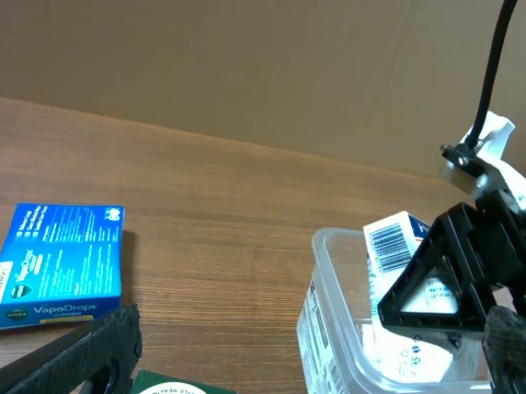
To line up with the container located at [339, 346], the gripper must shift right.
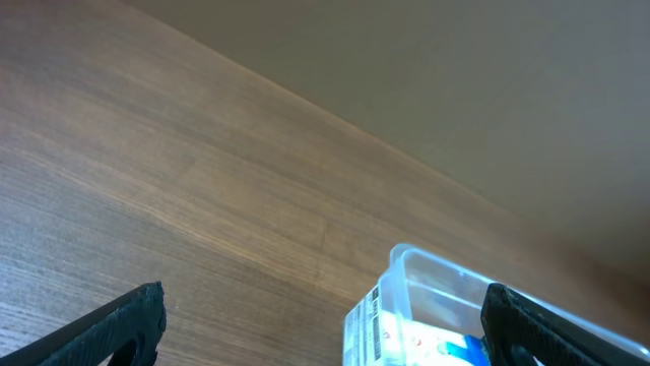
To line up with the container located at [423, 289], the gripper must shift right.
